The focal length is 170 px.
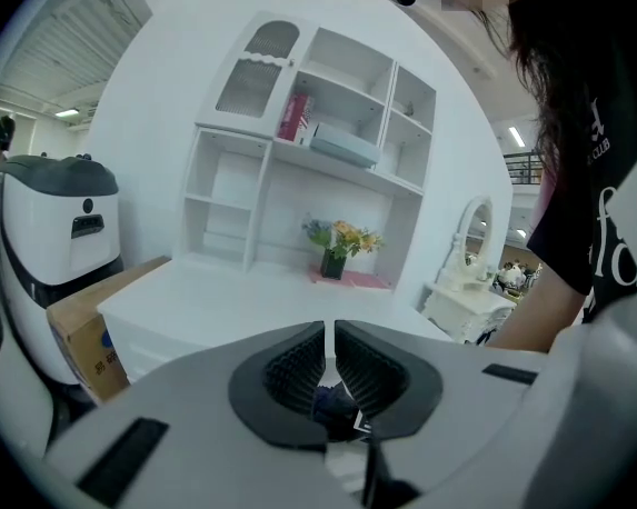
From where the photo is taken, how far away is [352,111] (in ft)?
2.038

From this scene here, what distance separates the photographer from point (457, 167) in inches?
36.66

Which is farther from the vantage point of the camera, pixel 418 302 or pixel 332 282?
pixel 418 302

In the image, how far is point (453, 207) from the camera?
3.348ft

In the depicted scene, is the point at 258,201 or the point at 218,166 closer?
the point at 258,201

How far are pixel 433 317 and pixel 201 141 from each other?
5.380ft

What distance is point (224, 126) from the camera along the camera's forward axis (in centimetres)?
43.7

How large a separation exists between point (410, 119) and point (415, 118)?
0.250m

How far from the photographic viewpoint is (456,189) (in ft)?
3.226

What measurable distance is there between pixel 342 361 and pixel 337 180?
32.87 inches

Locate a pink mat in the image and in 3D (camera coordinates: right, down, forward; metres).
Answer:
(357, 279), at (0.195, 0.128, 0.831)

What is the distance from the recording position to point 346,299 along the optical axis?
24.59 inches

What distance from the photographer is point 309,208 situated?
2.661 feet

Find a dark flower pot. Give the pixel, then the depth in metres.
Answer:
(334, 263), 0.740 metres

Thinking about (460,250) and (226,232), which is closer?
(226,232)

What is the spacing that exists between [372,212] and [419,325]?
0.613 meters

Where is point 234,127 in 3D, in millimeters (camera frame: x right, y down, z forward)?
(-291, -423, 446)

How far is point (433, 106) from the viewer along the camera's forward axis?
22.45 inches

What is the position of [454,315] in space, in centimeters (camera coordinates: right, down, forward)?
(89.7, 42.3, 90.6)
